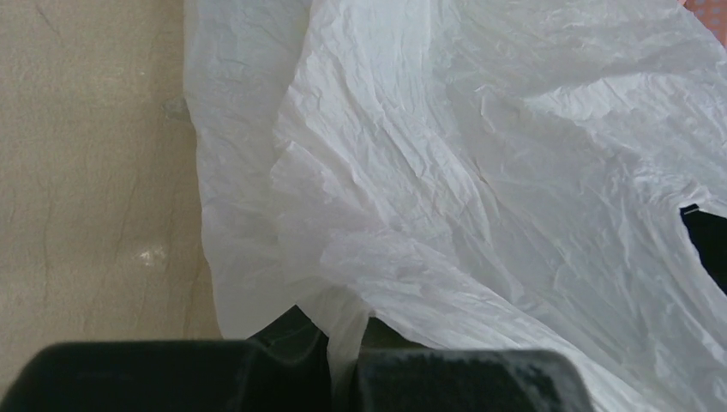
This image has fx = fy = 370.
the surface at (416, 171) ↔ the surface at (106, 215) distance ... 6.3 inches
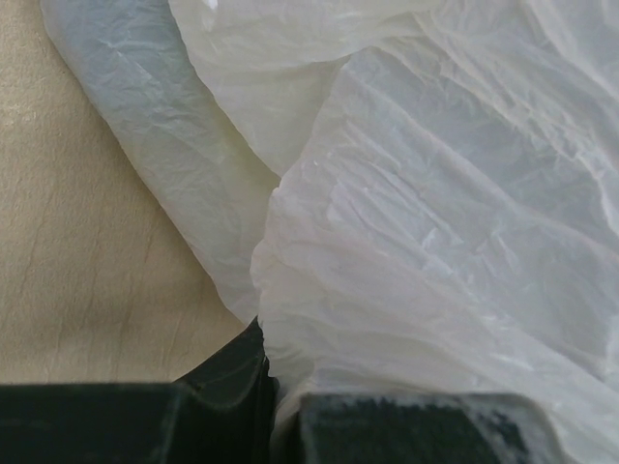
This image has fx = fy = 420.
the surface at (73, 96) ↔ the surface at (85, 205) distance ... 1.6 inches
